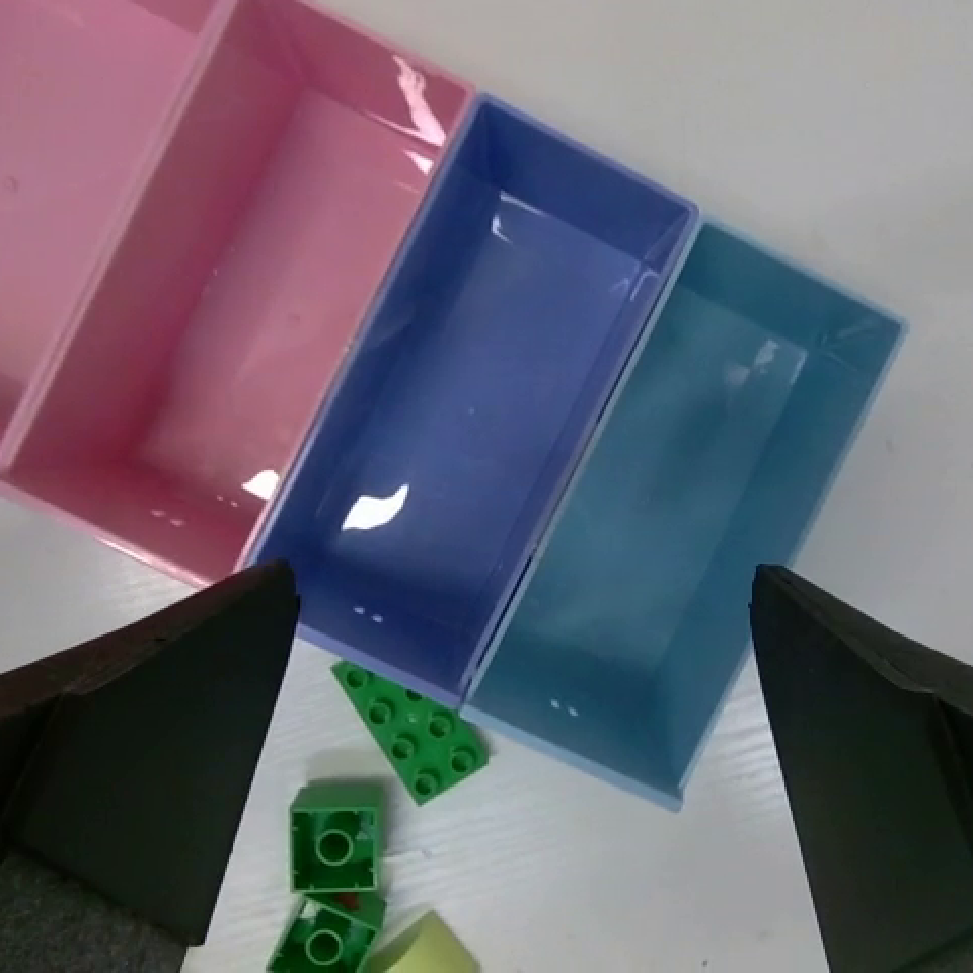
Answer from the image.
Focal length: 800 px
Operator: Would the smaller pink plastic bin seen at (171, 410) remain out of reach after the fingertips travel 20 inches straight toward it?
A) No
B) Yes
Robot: A
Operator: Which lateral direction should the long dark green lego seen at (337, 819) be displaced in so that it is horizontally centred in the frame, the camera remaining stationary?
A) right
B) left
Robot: A
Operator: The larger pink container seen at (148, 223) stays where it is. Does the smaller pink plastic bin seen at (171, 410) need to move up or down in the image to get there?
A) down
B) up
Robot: B
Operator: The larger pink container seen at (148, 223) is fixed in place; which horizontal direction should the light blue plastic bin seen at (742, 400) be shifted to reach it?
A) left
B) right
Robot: A
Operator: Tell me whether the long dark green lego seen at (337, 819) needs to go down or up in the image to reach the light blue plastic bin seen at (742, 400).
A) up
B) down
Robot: A
